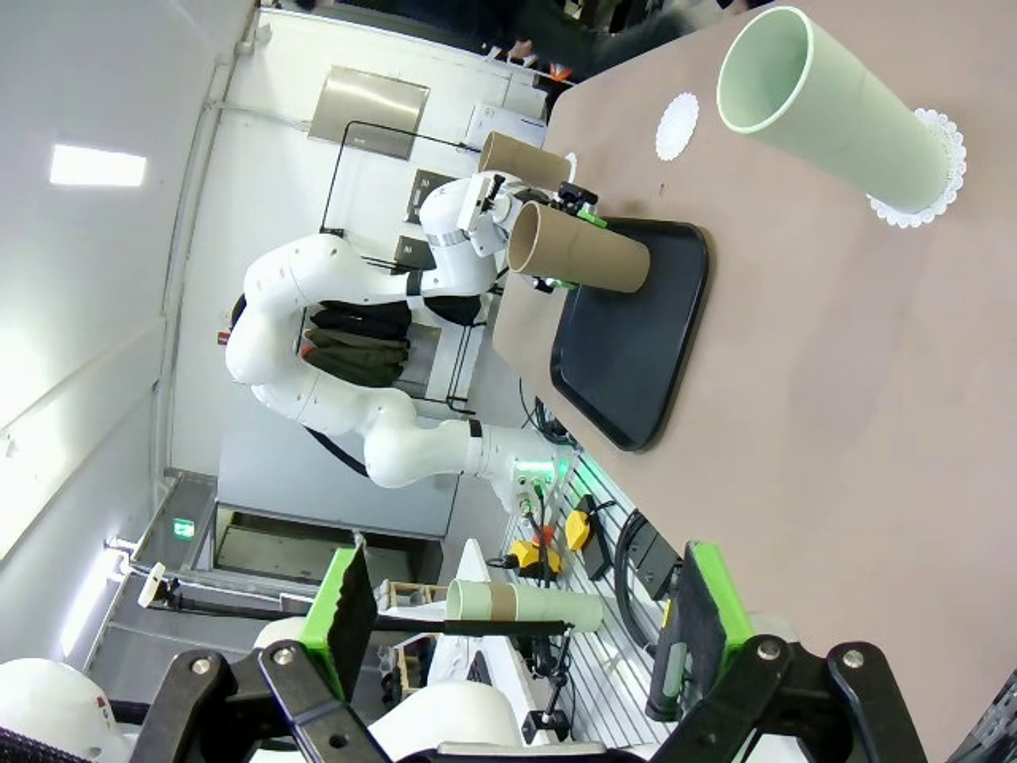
Would the mint cup at (796, 91) need a longer hook than the tan cup at (552, 245) to pull it in to the camera?
no
Is `depth(the tan cup at (552, 245)) - depth(the mint cup at (796, 91))` negative or positive?
positive
From the camera's view, does putting your hand on the left side of the mint cup at (796, 91) and pushing move the mint cup at (796, 91) toward the tan cup at (552, 245)?
no
